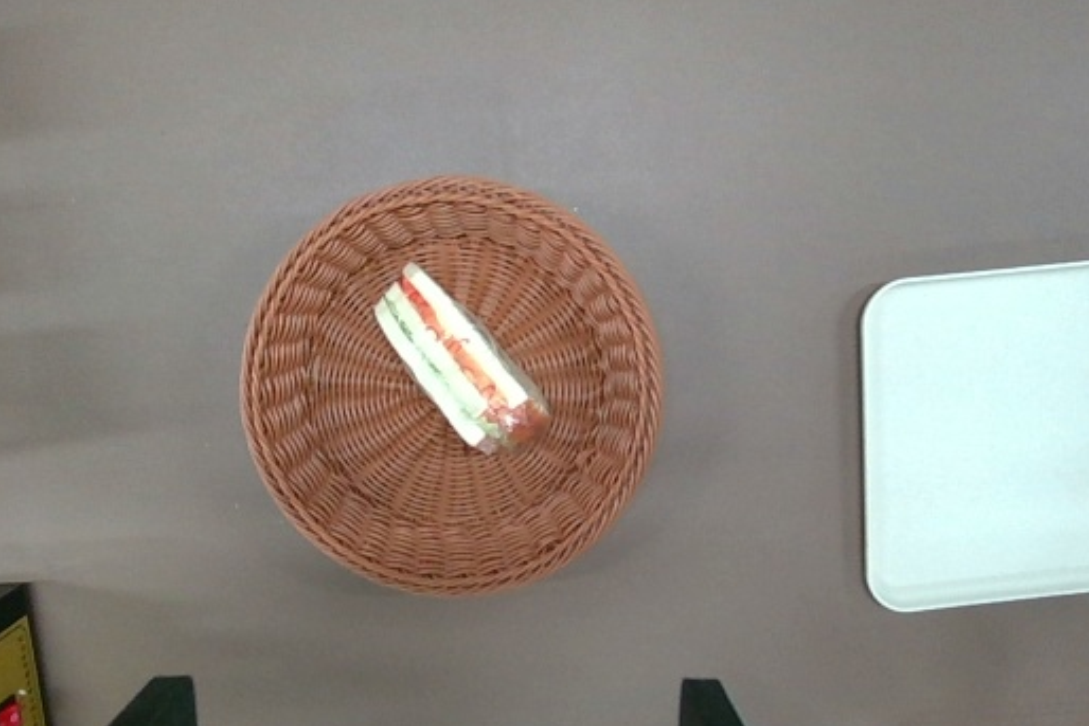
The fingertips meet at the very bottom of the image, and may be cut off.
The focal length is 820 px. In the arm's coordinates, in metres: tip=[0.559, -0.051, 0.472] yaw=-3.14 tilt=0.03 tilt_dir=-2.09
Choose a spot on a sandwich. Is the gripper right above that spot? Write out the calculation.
Sandwich: at (460, 358)
Spot straight below the gripper: (474, 435)
Offset right in the picture ≈ -0.008 m
Offset up in the picture ≈ 0.045 m
Picture right, in the arm's axes = (cos(yaw), sin(yaw)) = (cos(-3.14), sin(-3.14)) = (-1.000, -0.002)
Picture up, in the arm's axes = (-sin(yaw), cos(yaw)) = (0.002, -1.000)
Move = offset right * picture right + offset up * picture up = -0.008 * (-1.000, -0.002) + 0.045 * (0.002, -1.000) = (0.008, -0.045) m
Goal = tip + move = (0.559, -0.051) + (0.008, -0.045) = (0.567, -0.096) m
Distance to move = sqrt(0.008^2 + (-0.045)^2) = 0.046 m
Lined up (within 0.02 m)? 0.046 >= 0.02, so no
